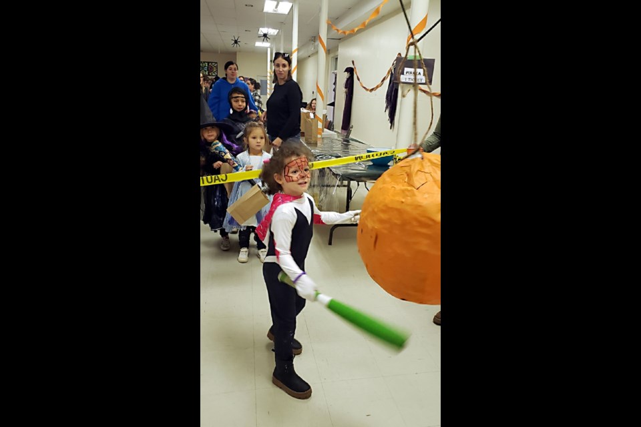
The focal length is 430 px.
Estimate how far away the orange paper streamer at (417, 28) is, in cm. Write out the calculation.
Edge pixels: (427, 13), (406, 44)
Real size ~ 32.1 cm
Size in the image = sqrt((427 - 406)**2 + (44 - 13)**2) = 37 px
Depth = focal length * real size / size in the image = 430 * 32.1 / 37 = 373.1 cm
